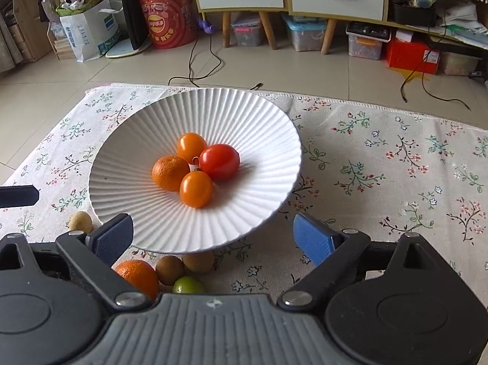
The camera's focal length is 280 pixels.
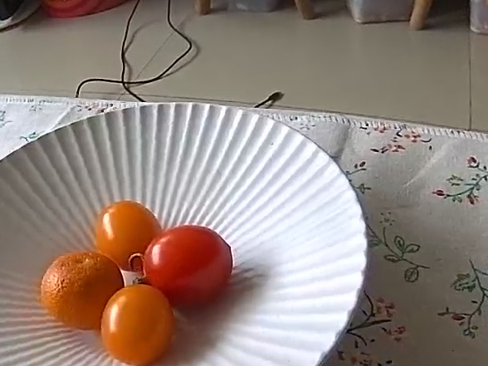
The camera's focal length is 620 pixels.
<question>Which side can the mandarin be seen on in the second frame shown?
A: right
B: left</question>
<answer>B</answer>
